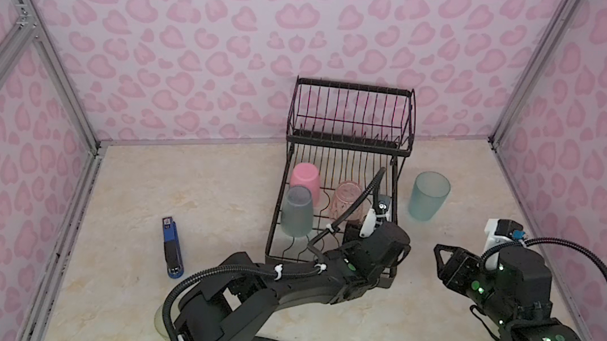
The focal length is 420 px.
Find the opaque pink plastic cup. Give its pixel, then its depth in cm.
(306, 174), 99.0 cm
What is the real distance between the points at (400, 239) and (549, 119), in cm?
63.0
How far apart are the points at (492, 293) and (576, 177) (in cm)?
51.4
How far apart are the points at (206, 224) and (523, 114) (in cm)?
89.7
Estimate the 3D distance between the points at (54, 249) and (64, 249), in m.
0.041
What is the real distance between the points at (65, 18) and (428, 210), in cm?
96.6
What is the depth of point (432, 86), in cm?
113.1
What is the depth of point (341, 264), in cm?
70.2
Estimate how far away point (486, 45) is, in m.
1.036
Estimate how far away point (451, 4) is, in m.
0.957
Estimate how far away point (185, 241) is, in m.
1.026
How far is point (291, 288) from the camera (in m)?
0.582
